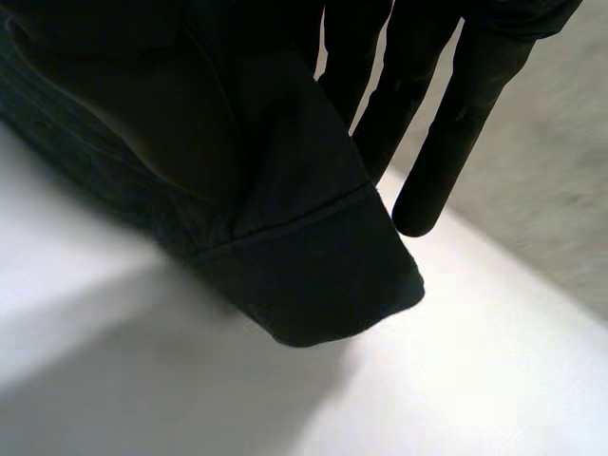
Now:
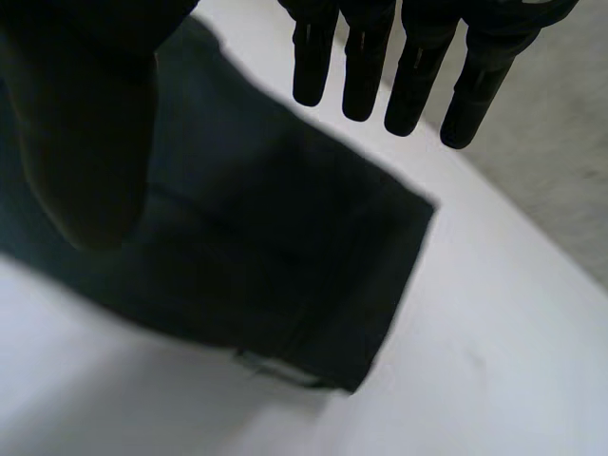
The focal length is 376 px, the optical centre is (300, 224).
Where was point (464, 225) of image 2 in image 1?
[465, 266]
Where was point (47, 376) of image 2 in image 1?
out of view
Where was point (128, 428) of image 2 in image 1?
out of view
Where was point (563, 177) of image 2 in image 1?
[545, 205]
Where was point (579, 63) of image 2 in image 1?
[538, 84]
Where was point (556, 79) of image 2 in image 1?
[518, 102]
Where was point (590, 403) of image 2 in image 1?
out of view
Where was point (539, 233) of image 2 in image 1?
[530, 271]
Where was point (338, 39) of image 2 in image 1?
hidden
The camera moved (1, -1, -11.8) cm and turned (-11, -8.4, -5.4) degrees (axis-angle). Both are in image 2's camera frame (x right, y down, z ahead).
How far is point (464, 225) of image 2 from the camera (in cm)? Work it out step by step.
In image 1: (465, 266)
Lens distortion: small
Without the rotation = (465, 266) rotated by (11, 8.4, 5.4) degrees = (533, 213)
Disparity in x = 533 - 464 = 69 px
Pixels from centre = 533 - 300 = 233 px
Depth = (focal length × move right - pixels from centre × move ahead) / disparity = (376 × 1 - 233 × (-11.8)) / 69 = (376 - (-2749.4)) / 69 = 3125.4 / 69 = 45.3 cm
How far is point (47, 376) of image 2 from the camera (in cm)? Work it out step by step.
In image 1: out of view, so can't triangulate
Estimated depth ≈ 15.8 cm
